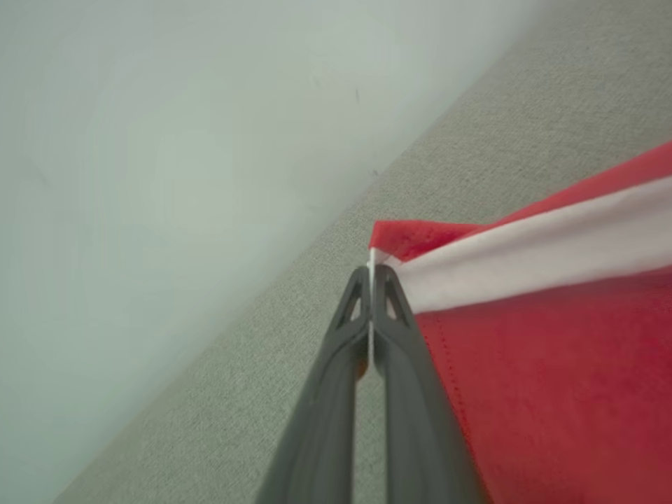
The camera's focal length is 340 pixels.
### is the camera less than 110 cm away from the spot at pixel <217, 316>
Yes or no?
yes

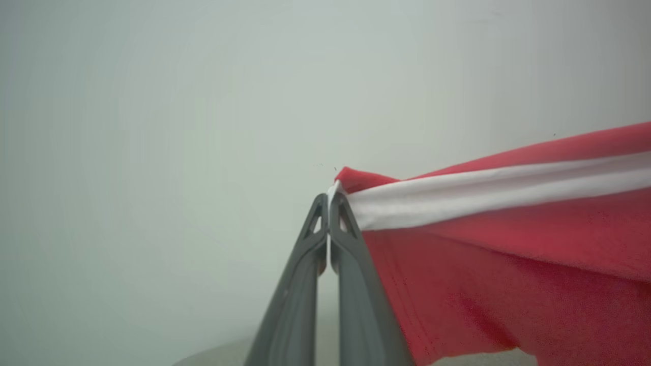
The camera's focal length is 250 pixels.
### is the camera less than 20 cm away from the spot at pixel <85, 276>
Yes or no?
no

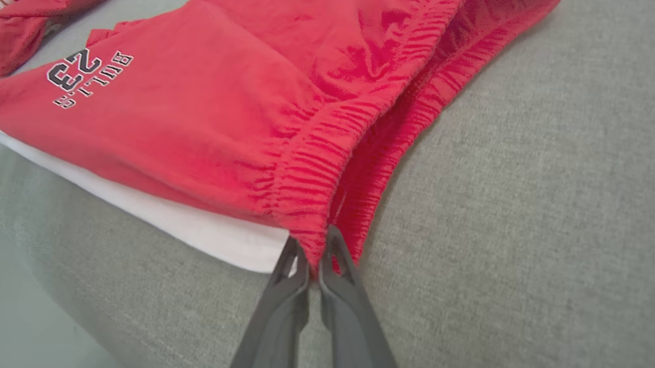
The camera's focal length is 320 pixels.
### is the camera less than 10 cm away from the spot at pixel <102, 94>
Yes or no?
no

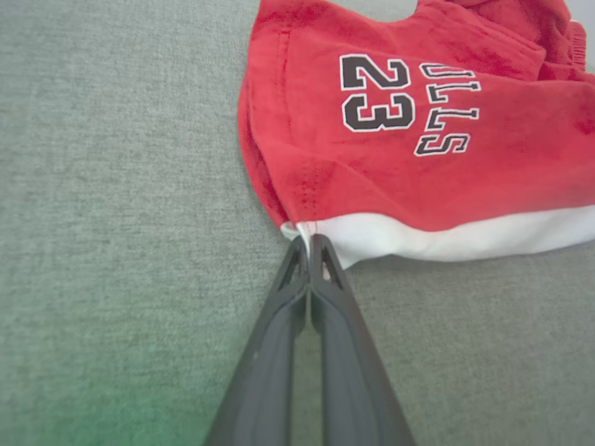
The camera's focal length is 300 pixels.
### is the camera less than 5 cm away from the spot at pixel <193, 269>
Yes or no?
no

